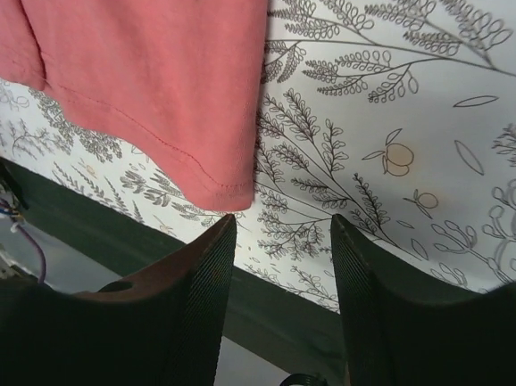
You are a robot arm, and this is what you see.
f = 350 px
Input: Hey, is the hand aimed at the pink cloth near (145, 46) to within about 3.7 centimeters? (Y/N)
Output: N.
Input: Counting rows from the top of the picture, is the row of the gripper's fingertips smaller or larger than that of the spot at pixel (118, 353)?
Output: Smaller.
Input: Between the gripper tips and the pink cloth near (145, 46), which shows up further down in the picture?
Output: The gripper tips.
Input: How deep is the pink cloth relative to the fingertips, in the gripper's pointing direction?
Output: 5.2 centimeters.
